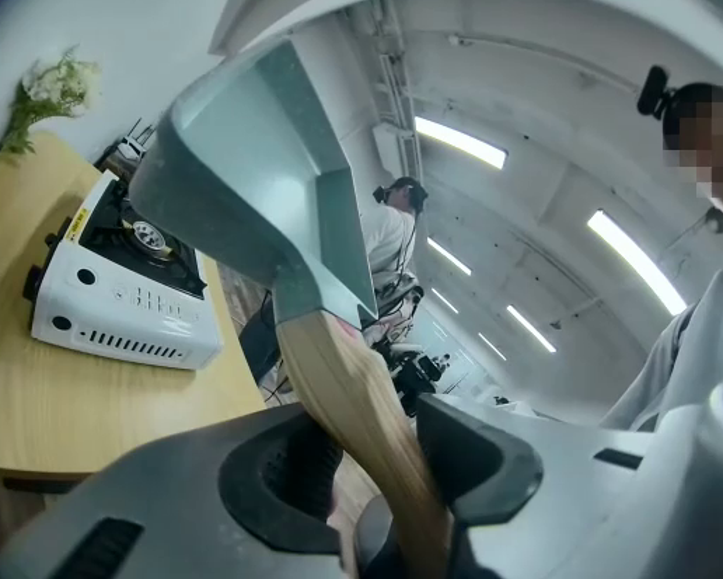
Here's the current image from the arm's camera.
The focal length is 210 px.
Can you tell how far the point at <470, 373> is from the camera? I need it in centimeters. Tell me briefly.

From the viewpoint of this photo, the point at <470, 373> is 538.9 centimeters away.

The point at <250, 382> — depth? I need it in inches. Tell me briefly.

Measured from the camera, the point at <250, 382> is 15.2 inches away.

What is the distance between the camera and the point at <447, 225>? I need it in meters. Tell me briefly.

Measured from the camera, the point at <447, 225> is 4.575 meters away.

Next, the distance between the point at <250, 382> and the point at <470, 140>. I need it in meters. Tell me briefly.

The distance from the point at <250, 382> to the point at <470, 140> is 2.533 meters.

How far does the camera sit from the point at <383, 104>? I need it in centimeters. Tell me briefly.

The point at <383, 104> has a depth from the camera of 273.8 centimeters.

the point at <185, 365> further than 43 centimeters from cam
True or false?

false

